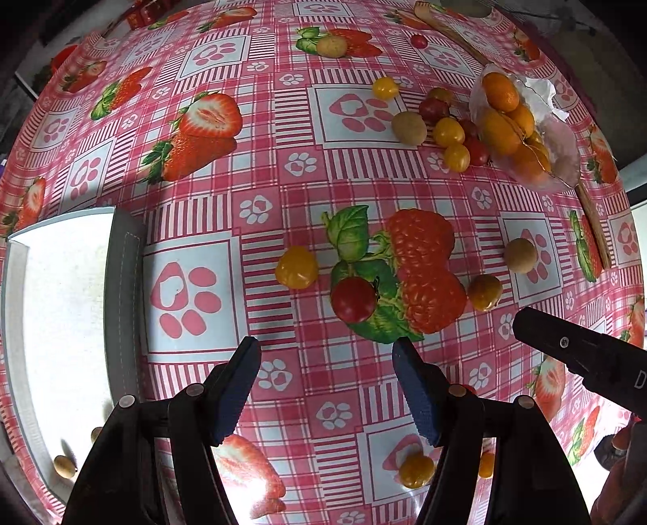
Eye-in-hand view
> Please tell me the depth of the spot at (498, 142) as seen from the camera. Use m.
0.129
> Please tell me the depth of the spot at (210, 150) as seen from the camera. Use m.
0.142
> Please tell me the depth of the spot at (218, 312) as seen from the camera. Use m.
0.128
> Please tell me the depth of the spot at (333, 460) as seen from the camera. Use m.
0.120
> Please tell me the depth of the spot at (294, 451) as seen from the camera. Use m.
0.119
